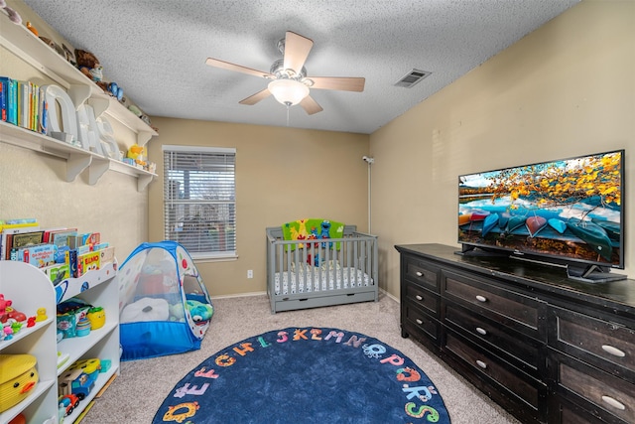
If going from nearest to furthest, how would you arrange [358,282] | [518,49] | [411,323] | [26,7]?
1. [26,7]
2. [518,49]
3. [411,323]
4. [358,282]

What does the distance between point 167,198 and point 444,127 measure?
3393 mm

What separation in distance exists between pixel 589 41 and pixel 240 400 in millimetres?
2975

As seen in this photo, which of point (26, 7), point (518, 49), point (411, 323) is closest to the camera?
point (26, 7)

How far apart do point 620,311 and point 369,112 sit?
2.75 metres

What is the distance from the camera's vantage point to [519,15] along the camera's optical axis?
1.57m

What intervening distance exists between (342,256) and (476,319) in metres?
1.72

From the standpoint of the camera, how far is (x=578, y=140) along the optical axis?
150cm

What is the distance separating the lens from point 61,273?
141 centimetres

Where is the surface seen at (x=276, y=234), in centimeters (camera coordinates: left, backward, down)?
(60, -372, 33)

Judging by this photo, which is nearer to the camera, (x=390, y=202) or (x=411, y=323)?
(x=411, y=323)

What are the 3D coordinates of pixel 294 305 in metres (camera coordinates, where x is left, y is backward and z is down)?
(0.27, -3.01, 1.09)

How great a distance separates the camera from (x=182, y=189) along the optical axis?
11.2 ft

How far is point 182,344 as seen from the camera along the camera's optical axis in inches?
86.0

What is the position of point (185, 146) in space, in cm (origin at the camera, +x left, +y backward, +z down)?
(173, -335, -86)

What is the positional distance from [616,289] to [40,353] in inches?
107

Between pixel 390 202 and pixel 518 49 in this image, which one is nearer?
pixel 518 49

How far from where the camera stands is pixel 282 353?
216cm

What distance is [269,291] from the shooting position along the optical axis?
3305 millimetres

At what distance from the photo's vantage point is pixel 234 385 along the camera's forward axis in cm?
177

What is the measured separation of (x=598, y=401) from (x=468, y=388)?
2.64 feet

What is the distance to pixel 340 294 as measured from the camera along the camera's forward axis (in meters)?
3.14

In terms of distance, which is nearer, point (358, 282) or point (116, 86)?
point (116, 86)
